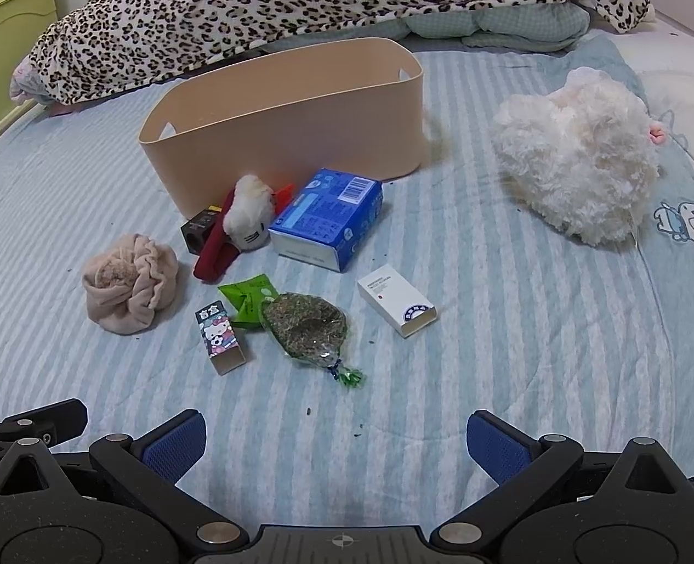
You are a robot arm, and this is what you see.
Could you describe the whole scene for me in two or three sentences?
A beige plastic bin sits on a bed with a light blue striped cover, with small boxes, a blue package, a green-topped clear bag of dried material and a pinkish-beige fabric bundle scattered in front of it. A fluffy white item lies to the right, and leopard-print fabric is at the back. Two black gripper jaws with blue pads show at the bottom.

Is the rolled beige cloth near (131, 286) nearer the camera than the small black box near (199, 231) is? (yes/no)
Yes

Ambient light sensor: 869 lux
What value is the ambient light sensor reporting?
869 lux

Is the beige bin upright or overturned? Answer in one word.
Upright

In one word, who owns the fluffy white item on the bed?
Unknown

